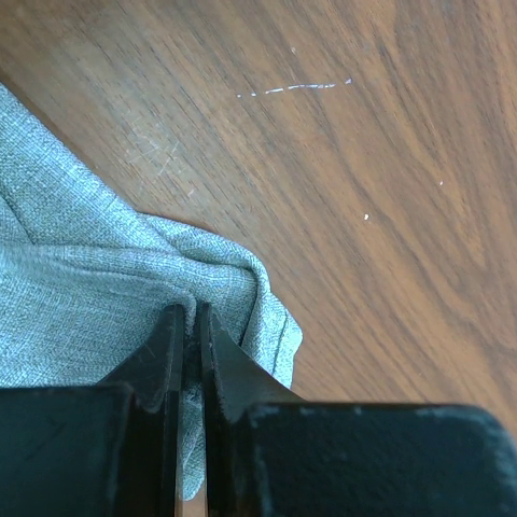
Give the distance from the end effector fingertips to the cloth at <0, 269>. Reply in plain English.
The cloth at <0, 269> sits 2.5 in from the gripper's fingertips.
